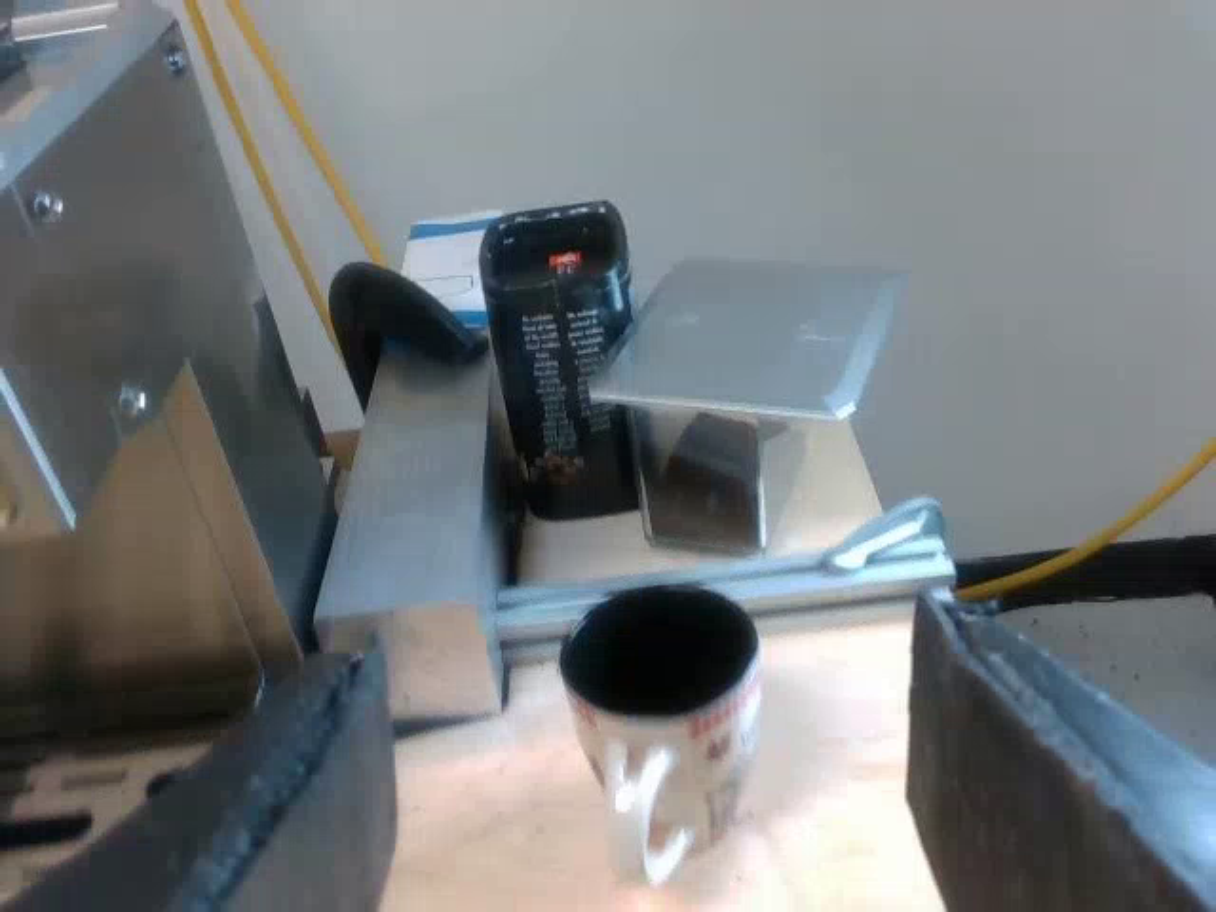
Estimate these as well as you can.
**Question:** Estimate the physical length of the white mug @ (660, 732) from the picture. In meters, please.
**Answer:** about 0.114 meters

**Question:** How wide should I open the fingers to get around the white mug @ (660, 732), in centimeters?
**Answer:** about 7.4 centimeters

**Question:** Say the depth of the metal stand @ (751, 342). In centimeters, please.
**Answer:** about 61.3 centimeters

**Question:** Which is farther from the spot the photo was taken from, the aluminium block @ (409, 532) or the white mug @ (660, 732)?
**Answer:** the aluminium block

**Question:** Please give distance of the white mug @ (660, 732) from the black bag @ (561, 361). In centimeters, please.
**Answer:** about 26.7 centimeters

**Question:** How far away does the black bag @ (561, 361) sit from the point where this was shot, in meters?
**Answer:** about 0.650 meters

